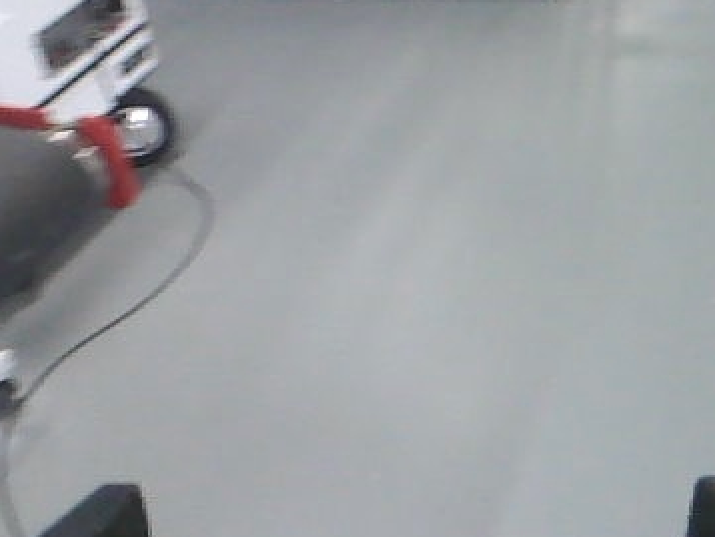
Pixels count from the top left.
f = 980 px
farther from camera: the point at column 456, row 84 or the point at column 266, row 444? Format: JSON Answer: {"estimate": "point at column 456, row 84"}
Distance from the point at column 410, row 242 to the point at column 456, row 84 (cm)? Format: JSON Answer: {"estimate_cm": 71}
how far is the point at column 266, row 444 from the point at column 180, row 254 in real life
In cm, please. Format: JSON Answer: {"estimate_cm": 62}
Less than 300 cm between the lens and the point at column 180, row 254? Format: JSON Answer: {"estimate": true}
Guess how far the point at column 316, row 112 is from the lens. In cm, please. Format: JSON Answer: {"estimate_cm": 255}
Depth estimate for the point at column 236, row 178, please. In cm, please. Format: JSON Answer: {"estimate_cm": 233}
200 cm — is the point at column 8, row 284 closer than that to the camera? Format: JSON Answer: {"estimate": true}
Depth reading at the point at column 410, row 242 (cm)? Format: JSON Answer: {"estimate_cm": 202}
